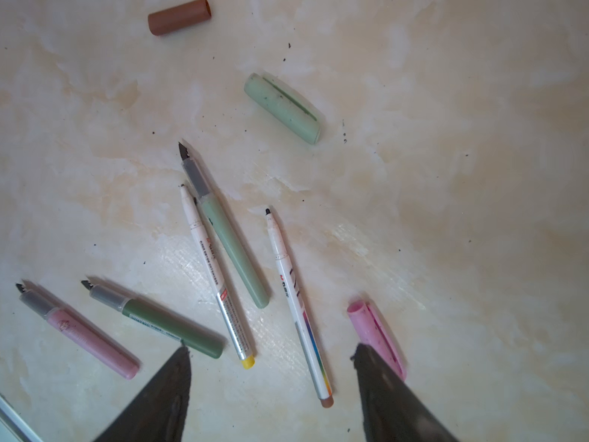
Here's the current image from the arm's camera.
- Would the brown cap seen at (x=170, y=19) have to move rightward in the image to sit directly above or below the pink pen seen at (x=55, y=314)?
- No.
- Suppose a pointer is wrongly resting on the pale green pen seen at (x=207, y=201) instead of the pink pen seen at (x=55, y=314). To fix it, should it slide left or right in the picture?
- Left.
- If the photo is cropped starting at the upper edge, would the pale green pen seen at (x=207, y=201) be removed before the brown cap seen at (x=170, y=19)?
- No.
